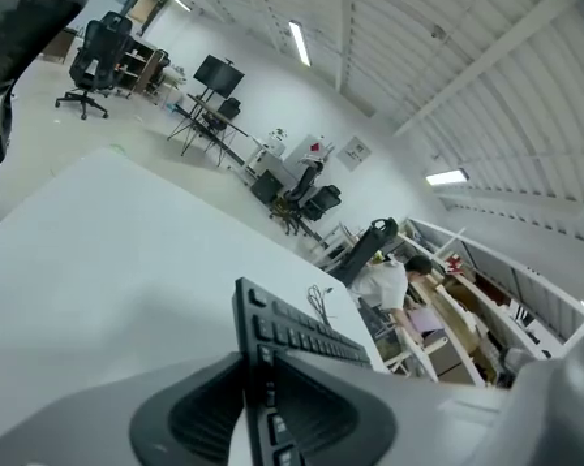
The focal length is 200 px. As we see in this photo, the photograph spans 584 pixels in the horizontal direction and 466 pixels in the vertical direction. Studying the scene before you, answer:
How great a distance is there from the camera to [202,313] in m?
0.20

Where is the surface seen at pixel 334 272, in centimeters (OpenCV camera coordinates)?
(32.4, 29.5, 148.9)

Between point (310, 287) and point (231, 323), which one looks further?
point (310, 287)

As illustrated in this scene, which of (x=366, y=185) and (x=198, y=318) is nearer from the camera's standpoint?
(x=198, y=318)

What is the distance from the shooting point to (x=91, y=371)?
7.5 cm

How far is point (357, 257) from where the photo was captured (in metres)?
1.40

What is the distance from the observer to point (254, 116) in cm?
398.1

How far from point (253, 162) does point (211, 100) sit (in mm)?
1774

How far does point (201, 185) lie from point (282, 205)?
5.192ft

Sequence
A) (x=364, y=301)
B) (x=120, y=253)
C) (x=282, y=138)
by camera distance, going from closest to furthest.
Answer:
(x=120, y=253) → (x=364, y=301) → (x=282, y=138)

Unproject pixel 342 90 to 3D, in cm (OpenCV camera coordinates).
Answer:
(112.0, -292.0, 372.8)

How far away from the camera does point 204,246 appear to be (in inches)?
11.01

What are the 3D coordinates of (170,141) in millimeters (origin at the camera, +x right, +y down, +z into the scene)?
(-1653, -1365, 2367)

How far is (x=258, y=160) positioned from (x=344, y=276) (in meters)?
3.53

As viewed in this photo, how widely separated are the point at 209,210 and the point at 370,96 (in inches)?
170.26

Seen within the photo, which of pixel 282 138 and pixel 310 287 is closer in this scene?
pixel 310 287

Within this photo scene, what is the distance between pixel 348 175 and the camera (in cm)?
392.9

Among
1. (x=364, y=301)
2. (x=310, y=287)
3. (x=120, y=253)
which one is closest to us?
(x=120, y=253)

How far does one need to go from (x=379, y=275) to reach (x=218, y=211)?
134.5 cm

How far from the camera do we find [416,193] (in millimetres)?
3876

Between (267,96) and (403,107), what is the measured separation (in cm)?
263.2

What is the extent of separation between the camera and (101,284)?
124 millimetres

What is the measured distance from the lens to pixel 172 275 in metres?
0.20
